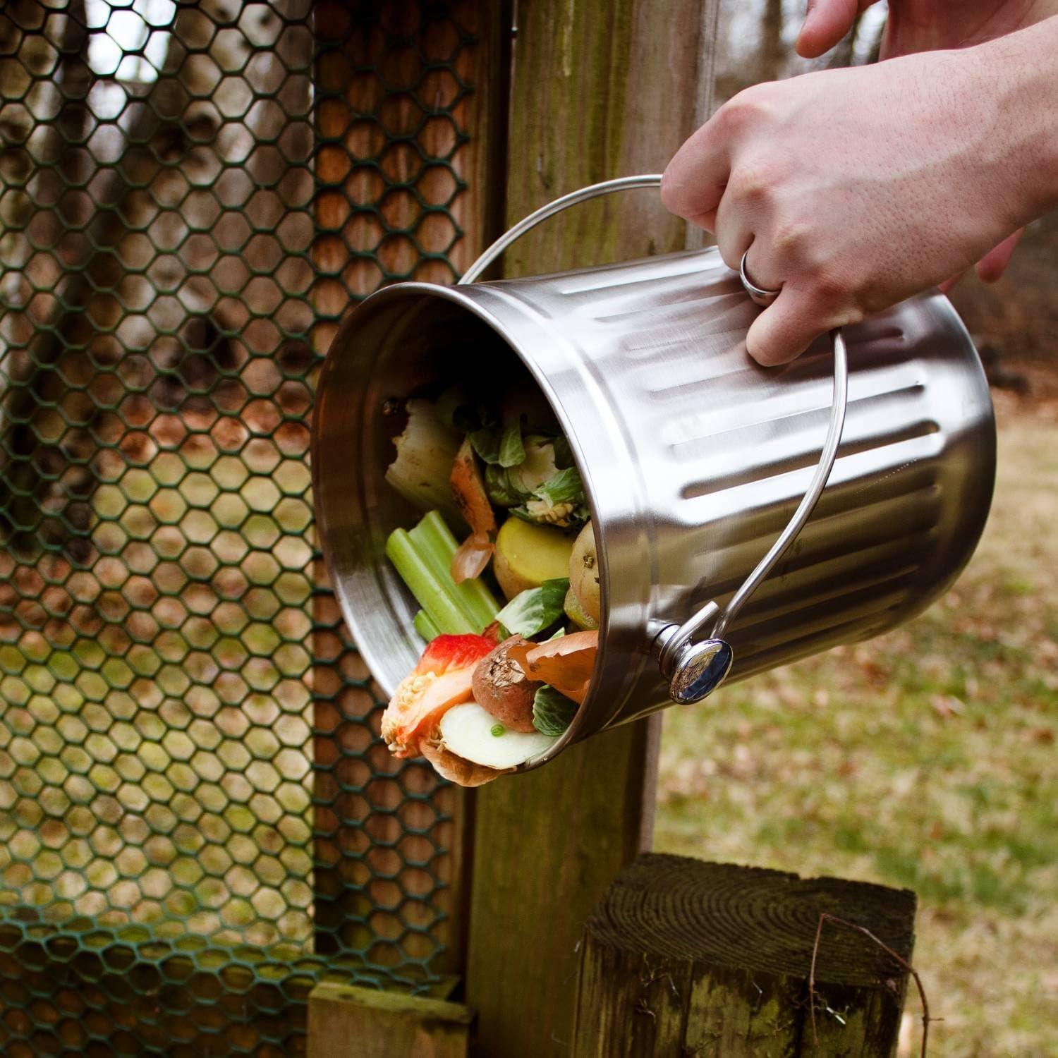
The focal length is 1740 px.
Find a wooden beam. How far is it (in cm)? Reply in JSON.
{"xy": [607, 778], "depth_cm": 79.1}
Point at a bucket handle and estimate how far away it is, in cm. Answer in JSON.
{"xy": [679, 639], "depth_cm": 56.7}
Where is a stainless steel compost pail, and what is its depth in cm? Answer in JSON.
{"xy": [677, 463], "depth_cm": 57.8}
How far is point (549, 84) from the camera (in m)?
0.74
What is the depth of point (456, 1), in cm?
74.6
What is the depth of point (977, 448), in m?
0.67
